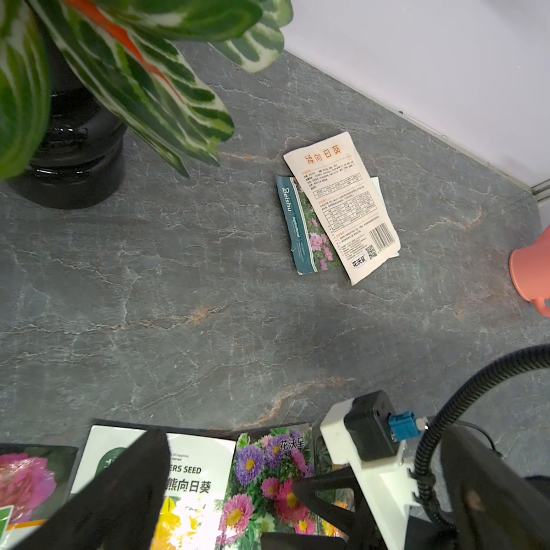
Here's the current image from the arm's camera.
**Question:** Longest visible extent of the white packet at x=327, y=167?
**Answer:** It comes to about 171 mm.

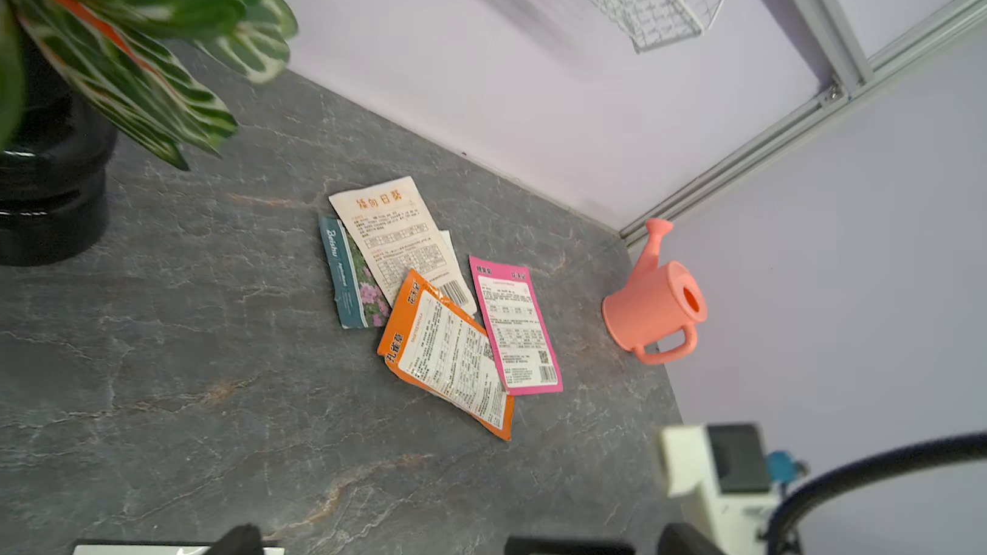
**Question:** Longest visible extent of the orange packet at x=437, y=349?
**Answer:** It comes to about 174 mm.

